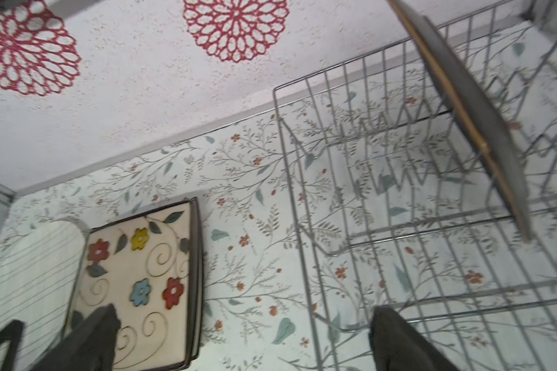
Q1. After a horizontal flip of this frame, like a selfie preview, where would the dish rack at (539, 314) appear: right or left?
A1. Left.

Q2. Would turning the camera to the right make the cream floral plate at (141, 266) drift toward the edge of the frame?
A2. Yes.

Q3. In photo terms, if a rope tied to the dish rack at (539, 314) is pulled rightwards, does the dish rack at (539, 314) move away from the centre or toward the centre?
A3. Away from the centre.

Q4. Which side of the dark brown plate at (482, 125) do I nudge, left or right, so it ends up closer to the middle of the image?
A4. Right.

Q5. Would rotating the camera to the right push the dark brown plate at (482, 125) further from the centre of view?
A5. No.

